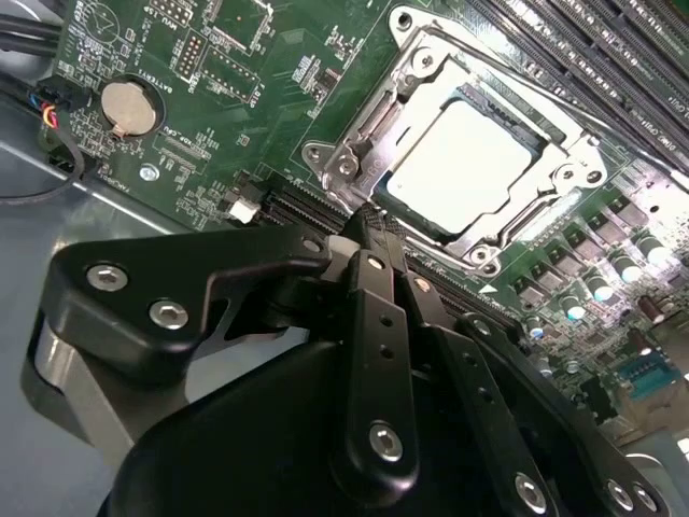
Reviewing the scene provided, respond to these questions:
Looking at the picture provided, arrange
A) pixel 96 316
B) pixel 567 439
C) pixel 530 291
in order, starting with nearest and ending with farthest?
pixel 96 316 → pixel 567 439 → pixel 530 291

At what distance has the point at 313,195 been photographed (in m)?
0.177

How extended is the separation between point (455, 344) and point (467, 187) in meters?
0.084

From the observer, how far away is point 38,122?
0.586 feet

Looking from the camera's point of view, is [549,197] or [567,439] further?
[549,197]

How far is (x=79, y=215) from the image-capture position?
0.165 meters

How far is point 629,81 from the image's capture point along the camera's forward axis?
0.466 feet

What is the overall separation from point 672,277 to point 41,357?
23.2 cm

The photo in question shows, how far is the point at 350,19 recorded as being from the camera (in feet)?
0.457

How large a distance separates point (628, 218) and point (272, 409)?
0.164 metres

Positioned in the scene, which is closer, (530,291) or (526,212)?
(526,212)

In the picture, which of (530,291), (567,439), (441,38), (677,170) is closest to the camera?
(567,439)

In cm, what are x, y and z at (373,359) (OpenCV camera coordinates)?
(0.6, 1.9, 7.9)

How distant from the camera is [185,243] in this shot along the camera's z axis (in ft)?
0.289

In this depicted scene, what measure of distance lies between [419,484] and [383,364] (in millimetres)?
21

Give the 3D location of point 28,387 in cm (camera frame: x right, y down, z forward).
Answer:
(-5.8, 2.4, 7.8)

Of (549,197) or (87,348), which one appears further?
(549,197)

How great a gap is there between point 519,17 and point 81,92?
0.507 ft

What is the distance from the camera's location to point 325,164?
6.58 inches

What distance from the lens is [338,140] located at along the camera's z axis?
6.42 inches

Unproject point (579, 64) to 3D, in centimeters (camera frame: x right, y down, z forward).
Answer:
(7.9, -6.4, 14.0)

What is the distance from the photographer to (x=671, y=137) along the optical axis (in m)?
0.151

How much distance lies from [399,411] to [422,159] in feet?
0.356
